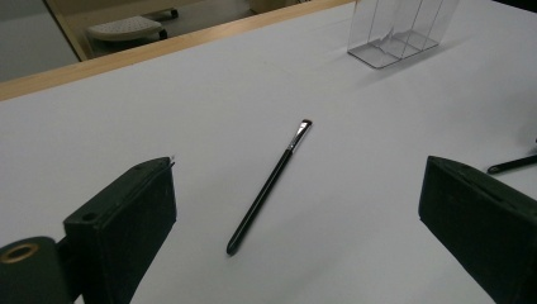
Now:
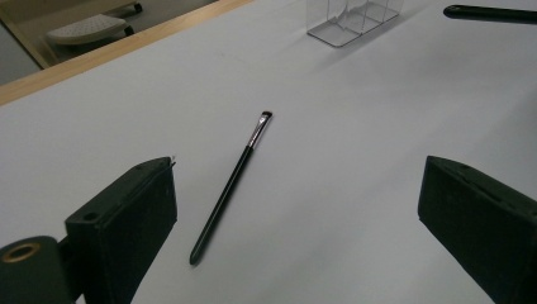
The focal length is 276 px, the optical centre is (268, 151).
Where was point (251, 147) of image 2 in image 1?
[290, 151]
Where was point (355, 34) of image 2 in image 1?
[394, 58]
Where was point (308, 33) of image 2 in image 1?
[348, 52]
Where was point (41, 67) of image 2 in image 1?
[79, 59]
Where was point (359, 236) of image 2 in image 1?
[393, 248]
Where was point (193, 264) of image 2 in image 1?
[229, 253]
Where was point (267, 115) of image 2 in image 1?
[307, 123]
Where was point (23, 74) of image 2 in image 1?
[60, 64]
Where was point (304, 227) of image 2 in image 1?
[339, 233]
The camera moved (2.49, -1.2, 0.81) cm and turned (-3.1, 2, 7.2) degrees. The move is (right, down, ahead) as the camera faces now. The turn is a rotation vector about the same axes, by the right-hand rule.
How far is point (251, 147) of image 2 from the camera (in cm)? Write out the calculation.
Same point in image 1: (290, 151)
Lens distortion: small
With the camera's turn undone = (290, 151) rotated by (3.1, -2, -7.2) degrees = (279, 134)
Disparity in x = 279 - 251 = 28 px
Pixels from centre = 279 - 268 = 11 px
Depth = (focal length · move right - pixels from centre · move ahead) / disparity = (276 · 2.49 - 11 · 0.81) / 28 = (687.24 - 8.91) / 28 = 678.33 / 28 = 24.2 cm
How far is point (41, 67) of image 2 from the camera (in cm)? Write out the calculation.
Same point in image 1: (79, 59)
Lens distortion: small
With the camera's turn undone = (79, 59) rotated by (3.1, -2, -7.2) degrees = (49, 66)
Disparity in x = 49 - 41 = 8 px, too small to triangulate
Estimated depth ≈ 113.5 cm
